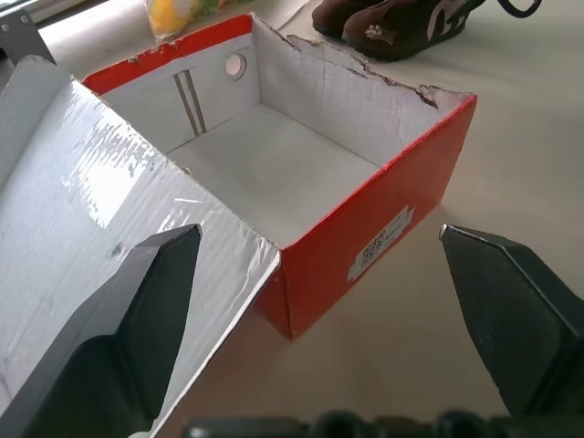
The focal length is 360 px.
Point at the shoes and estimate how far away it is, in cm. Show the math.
Location: (392, 22)
Endpoints: (318, 31), (461, 31)
Span in pixels = 461 − 318 = 143 px
Real span ≈ 14.8 cm
Depth = focal length × real span ÷ span in pixels = 360 × 14.8 ÷ 143 = 37.3 cm
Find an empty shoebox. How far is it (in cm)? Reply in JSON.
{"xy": [365, 247], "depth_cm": 19.1}
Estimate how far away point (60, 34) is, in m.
0.413
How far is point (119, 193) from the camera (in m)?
0.172
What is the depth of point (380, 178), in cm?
15.7
